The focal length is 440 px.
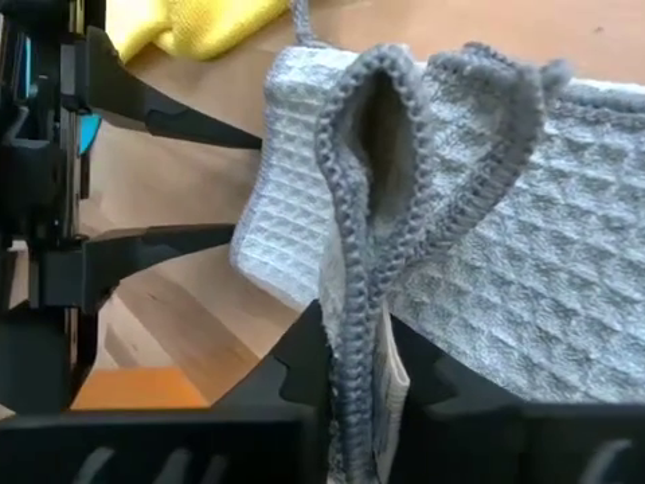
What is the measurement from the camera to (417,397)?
6.2 centimetres

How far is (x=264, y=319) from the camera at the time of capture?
0.20 metres

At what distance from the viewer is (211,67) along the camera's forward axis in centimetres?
23.4

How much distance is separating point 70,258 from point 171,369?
0.12 meters

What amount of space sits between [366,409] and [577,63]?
112 millimetres

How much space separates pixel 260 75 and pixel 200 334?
138mm

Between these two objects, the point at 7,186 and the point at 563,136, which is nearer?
the point at 563,136

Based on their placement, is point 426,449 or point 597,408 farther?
point 426,449

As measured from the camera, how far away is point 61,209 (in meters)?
0.15

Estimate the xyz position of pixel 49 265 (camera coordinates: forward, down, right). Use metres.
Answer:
(0.151, 0.008, -0.099)

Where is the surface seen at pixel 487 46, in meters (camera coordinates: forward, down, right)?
(0.139, -0.062, 0.052)

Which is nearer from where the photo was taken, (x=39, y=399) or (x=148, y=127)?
(x=39, y=399)

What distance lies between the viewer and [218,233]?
19.2 cm

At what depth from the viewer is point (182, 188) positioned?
24.9 cm

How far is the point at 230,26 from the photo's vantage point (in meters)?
0.21

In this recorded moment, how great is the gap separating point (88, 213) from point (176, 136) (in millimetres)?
184

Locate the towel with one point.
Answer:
(300,175)

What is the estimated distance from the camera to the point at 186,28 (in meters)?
0.22
